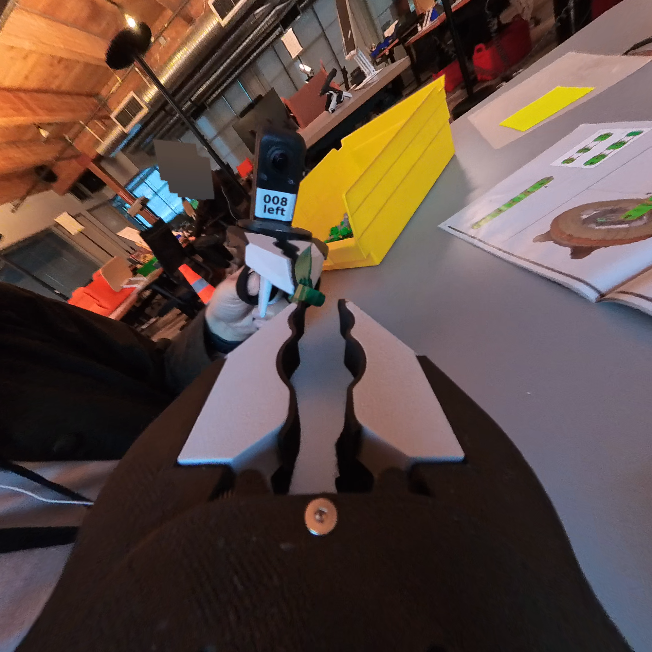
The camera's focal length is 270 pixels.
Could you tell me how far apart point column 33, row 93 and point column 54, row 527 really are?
249.2 inches

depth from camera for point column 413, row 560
1.8 inches

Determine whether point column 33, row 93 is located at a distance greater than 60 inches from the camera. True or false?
true

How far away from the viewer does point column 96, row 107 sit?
184.3 inches

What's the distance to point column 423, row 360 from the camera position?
3.7 inches

